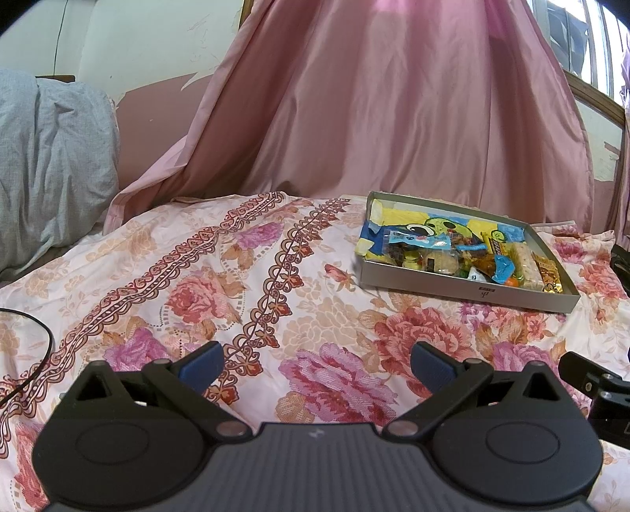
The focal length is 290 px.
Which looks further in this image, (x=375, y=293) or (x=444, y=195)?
(x=444, y=195)

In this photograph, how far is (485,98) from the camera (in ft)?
1.754

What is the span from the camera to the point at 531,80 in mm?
403

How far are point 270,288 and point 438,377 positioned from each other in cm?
28.4

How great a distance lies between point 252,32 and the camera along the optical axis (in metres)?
0.436

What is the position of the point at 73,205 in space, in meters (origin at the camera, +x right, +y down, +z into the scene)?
(-0.456, -0.126, 0.393)

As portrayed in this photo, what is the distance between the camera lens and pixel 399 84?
2.020 feet

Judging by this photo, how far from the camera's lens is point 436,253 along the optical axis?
1.241 feet

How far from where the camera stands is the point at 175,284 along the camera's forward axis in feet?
1.164

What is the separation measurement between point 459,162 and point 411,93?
0.699 feet

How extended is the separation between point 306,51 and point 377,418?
69.4cm

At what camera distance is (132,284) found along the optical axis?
1.119ft

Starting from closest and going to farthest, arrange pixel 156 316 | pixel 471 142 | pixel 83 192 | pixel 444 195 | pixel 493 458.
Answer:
pixel 493 458 < pixel 156 316 < pixel 83 192 < pixel 471 142 < pixel 444 195

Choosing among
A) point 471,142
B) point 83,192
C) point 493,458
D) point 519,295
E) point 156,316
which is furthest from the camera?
point 471,142

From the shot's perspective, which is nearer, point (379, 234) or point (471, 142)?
point (379, 234)

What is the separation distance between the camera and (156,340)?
0.250m

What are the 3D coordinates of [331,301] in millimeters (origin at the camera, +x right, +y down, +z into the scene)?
(18, 35, 361)

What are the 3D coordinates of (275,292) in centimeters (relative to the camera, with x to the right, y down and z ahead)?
(-5.4, 2.5, 36.5)

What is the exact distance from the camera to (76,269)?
33.3cm

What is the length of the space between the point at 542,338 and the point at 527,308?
5.3 centimetres

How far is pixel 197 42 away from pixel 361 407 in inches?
42.15

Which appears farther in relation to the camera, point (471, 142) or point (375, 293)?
point (471, 142)

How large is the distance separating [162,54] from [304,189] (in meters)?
0.763
